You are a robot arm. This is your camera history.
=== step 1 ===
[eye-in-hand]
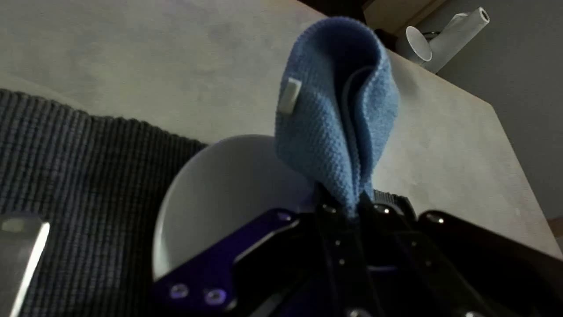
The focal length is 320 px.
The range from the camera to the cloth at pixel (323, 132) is 131 mm.
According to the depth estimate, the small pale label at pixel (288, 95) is 134 mm from the camera.
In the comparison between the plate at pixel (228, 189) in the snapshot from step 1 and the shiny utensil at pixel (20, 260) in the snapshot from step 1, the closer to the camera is the shiny utensil.
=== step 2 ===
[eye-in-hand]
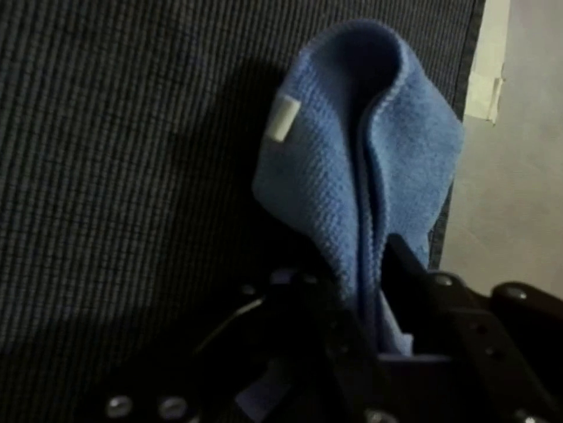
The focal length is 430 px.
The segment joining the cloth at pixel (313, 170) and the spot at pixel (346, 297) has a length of 41 mm.
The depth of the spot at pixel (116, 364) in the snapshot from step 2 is 144 mm.
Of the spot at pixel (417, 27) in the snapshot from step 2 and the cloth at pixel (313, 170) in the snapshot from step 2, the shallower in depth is the cloth at pixel (313, 170) in the snapshot from step 2.
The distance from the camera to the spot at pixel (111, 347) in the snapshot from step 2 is 143 mm.
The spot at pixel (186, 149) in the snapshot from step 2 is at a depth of 151 mm.
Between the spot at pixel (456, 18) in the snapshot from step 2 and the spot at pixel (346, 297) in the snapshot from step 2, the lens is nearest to the spot at pixel (346, 297) in the snapshot from step 2.
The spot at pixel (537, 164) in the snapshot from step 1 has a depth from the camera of 1207 mm.
